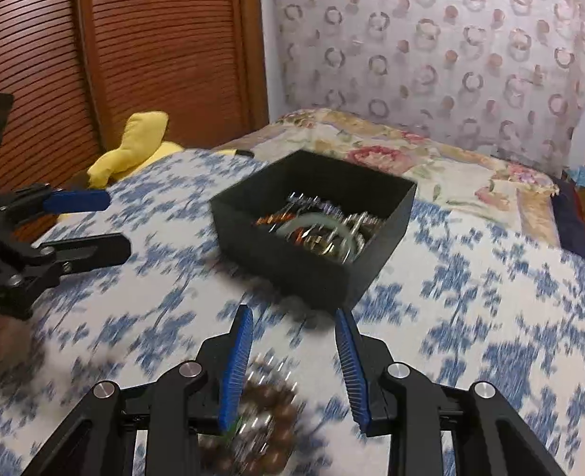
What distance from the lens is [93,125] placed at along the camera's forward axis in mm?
714

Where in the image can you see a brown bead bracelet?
(258, 426)

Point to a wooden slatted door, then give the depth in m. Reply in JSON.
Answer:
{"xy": [82, 41], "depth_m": 0.533}

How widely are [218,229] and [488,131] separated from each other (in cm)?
203.7

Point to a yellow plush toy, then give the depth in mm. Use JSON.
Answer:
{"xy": [134, 146], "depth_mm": 590}

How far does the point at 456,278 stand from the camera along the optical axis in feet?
0.730

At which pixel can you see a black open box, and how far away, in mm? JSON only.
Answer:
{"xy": [320, 226], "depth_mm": 253}

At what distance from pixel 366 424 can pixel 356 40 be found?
217.1 cm

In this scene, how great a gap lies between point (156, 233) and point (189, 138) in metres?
0.906

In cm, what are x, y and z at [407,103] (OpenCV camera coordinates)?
(79.2, -93.0, 176.0)

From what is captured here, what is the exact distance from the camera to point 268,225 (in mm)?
276

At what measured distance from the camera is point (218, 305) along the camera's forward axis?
0.709 feet

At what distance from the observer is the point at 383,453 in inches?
4.89

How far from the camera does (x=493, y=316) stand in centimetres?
18.8

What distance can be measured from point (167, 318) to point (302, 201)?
176 millimetres

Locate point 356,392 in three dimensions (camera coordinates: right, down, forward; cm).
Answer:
(1.9, 4.5, 7.6)

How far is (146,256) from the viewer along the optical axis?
264 mm

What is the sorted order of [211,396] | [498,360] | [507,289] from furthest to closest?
1. [507,289]
2. [498,360]
3. [211,396]

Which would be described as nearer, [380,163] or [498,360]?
[498,360]

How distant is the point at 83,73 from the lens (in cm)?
61.1

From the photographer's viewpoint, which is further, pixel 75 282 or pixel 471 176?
pixel 471 176
